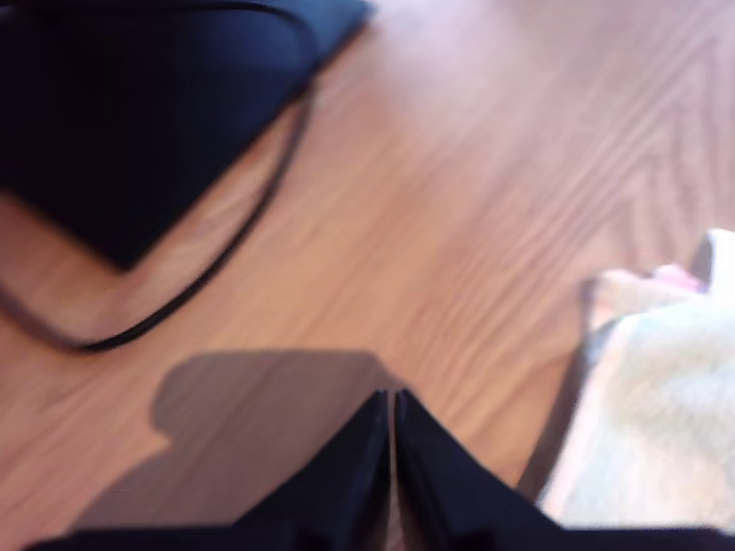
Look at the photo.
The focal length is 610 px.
Along the camera's viewing axis, the point at column 26, row 323 is 24.9 centimeters out.
Measured from the camera, the closer of the point at column 479, row 19 and the point at column 294, row 251 is the point at column 294, row 251.
The distance from the camera to the point at column 157, row 116 is 28.5 centimeters.
Seen from the camera, the point at column 105, row 441 lies at a depth of 22.1 centimeters.
Measured from the camera, the point at column 199, row 145 is 27.5 centimeters away.
In this image, the depth of the point at column 401, row 434 is roughly 10.9 centimeters.
